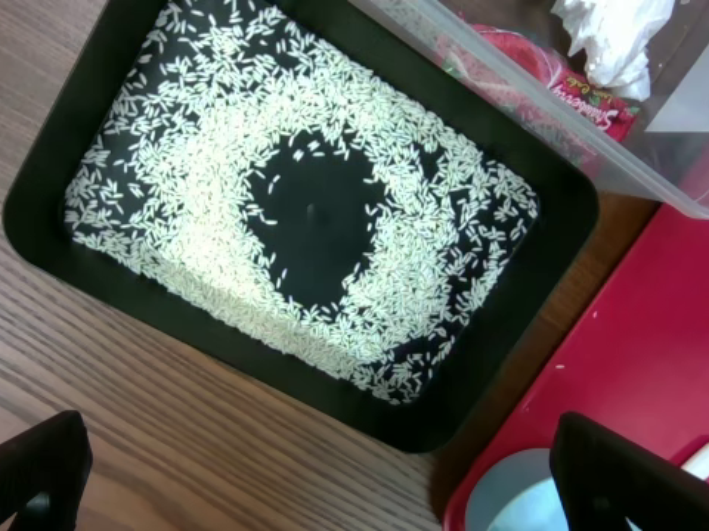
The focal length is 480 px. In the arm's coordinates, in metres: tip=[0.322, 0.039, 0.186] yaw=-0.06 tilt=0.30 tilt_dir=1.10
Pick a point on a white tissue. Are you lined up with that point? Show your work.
White tissue: at (610, 27)
Where the gripper would land: (282, 264)
Gap right in the picture ≈ 0.169 m
Gap up in the picture ≈ 0.130 m
Picture right, in the arm's axes = (cos(yaw), sin(yaw)) = (cos(-0.06), sin(-0.06)) = (0.998, -0.060)
Picture up, in the arm's axes = (-sin(yaw), cos(yaw)) = (0.060, 0.998)
Move = gap right × picture right + gap up × picture up = 0.169 × (0.998, -0.060) + 0.130 × (0.060, 0.998) = (0.176, 0.120) m
Goal = tip + move = (0.322, 0.039) + (0.176, 0.120) = (0.498, 0.159) m
Length of the move = √(0.176² + 0.120²) = 0.213 m
Lined up (within 0.02 m)? 0.213 ≥ 0.02, so no
